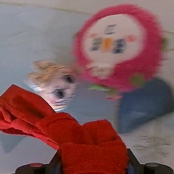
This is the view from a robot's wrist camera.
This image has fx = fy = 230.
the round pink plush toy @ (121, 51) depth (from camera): 212 millimetres
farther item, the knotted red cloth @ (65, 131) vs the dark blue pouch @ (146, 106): the dark blue pouch
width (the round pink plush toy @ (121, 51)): 96 millimetres
